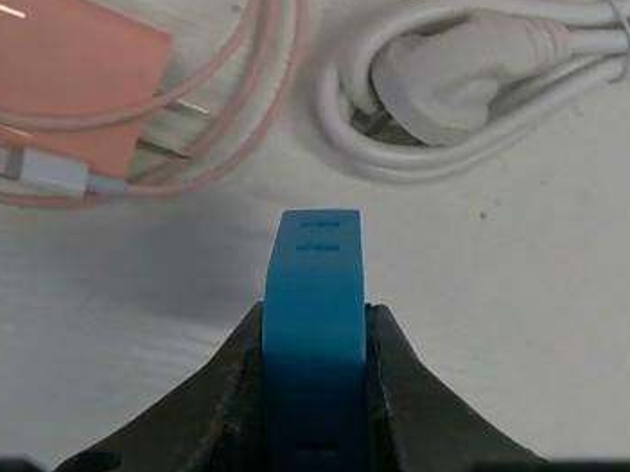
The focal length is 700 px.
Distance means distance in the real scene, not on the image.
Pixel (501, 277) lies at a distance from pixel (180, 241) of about 0.107 m.
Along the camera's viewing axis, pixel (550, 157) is 0.231 m out.
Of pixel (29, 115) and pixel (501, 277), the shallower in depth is pixel (29, 115).
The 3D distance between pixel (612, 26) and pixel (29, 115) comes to 0.164 m.
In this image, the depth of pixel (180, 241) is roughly 0.203 m.
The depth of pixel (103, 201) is 0.195 m.
